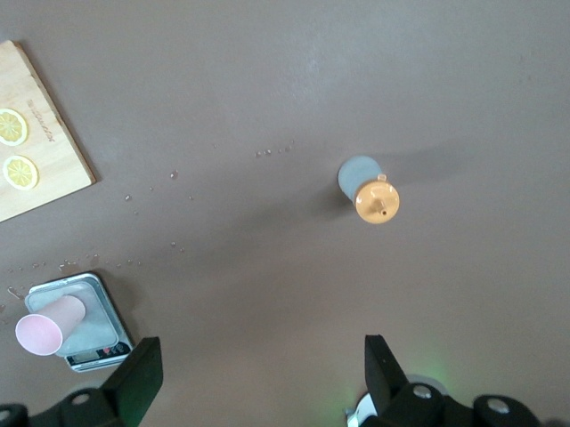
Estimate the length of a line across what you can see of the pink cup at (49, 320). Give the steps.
True span ≈ 6.9 cm
Endpoints: (43, 307), (62, 344)
Span in the image = √((62 − 43)² + (344 − 307)²) = 42 px
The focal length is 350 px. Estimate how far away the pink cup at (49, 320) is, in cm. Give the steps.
Depth = focal length × true span / span in the image = 350 × 6.9 / 42 = 57.5 cm
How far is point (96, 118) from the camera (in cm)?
56.5
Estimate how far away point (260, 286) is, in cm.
64.4
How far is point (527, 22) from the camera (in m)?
0.485
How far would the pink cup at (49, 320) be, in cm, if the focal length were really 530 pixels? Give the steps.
Depth = focal length × true span / span in the image = 530 × 6.9 / 42 = 87.1 cm
